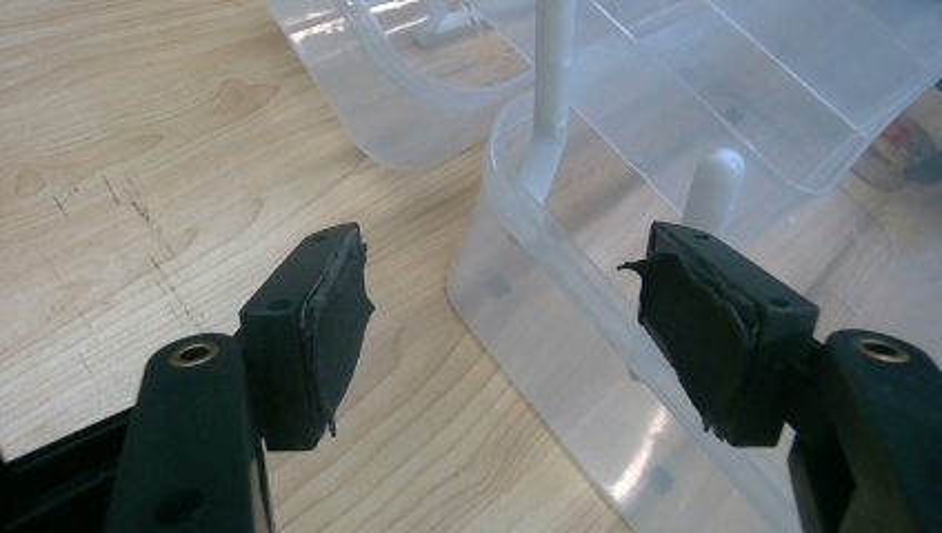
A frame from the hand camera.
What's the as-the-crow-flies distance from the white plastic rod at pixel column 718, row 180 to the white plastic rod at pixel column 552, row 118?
It comes to 5.2 centimetres.
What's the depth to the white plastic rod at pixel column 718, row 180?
Maybe 11.1 centimetres.
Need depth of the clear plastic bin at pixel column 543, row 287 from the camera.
Depth: 24.5 centimetres.
